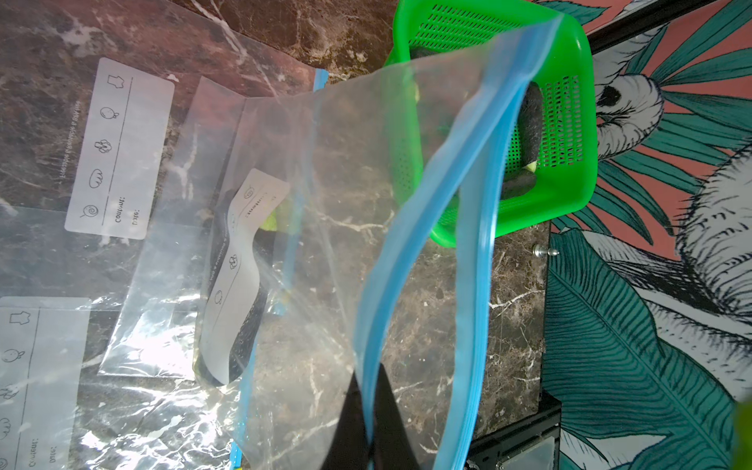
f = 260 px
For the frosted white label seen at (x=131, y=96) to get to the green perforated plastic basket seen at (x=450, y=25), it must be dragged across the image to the right.
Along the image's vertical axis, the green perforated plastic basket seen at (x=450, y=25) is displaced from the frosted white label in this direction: up.
